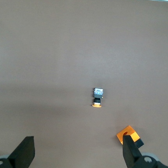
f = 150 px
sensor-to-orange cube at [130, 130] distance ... 61.4 centimetres.
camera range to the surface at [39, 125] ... 64.3 centimetres.
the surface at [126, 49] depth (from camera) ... 63.0 centimetres.
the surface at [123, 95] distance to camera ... 64.4 centimetres.
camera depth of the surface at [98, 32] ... 62.1 centimetres.
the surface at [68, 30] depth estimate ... 61.6 centimetres.
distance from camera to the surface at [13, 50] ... 61.8 centimetres.
